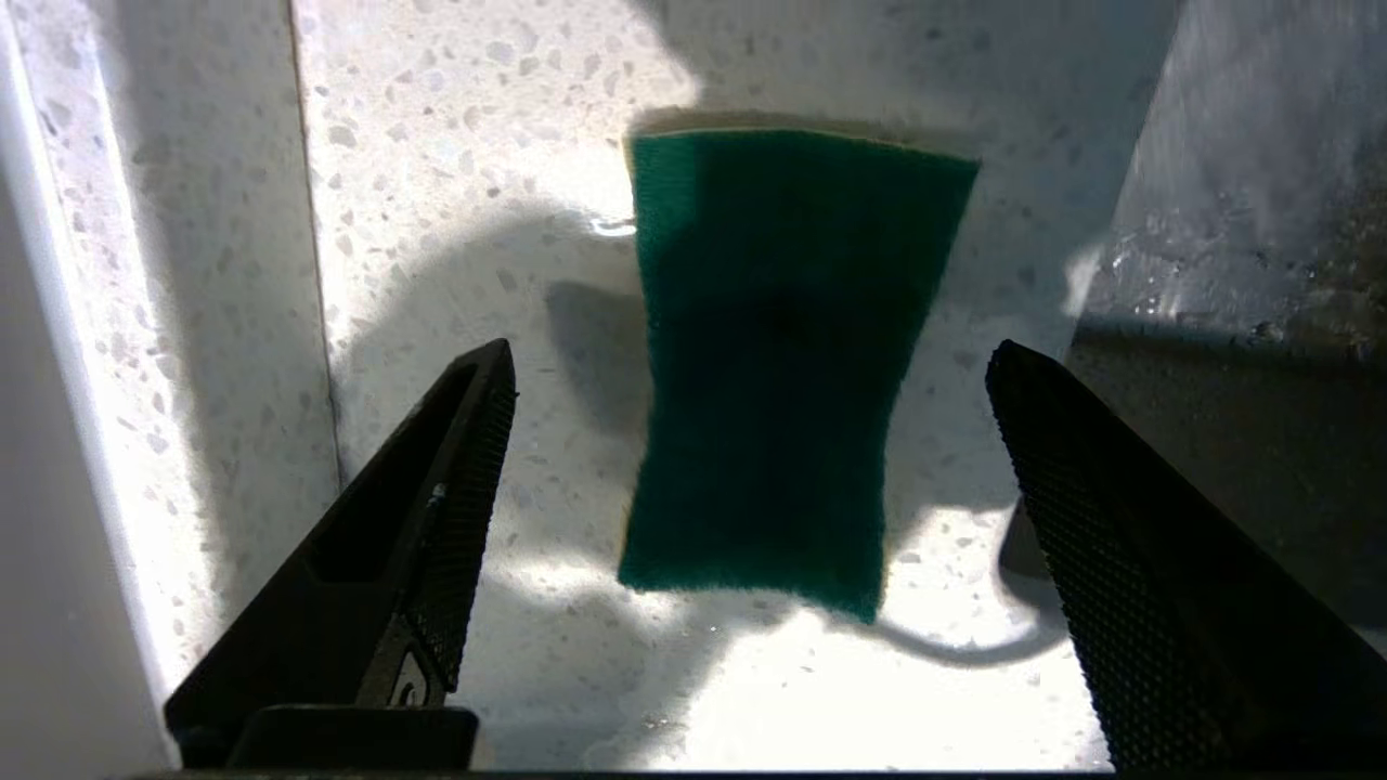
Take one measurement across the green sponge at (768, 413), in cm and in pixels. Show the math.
Physical span: about 9.2 cm
Edges: (744, 588), (808, 131)
Apparent span = sqrt((808 - 744)^2 + (588 - 131)^2) = 461 px
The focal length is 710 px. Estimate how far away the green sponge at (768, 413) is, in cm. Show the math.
Distance from the camera = focal length * physical span / apparent span = 710 * 9.2 / 461 = 14.2 cm
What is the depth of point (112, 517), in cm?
12.4
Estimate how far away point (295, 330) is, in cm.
14.3
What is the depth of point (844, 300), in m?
0.127
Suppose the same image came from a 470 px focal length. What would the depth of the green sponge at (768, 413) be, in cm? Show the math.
Distance from the camera = focal length * physical span / apparent span = 470 * 9.2 / 461 = 9.4 cm
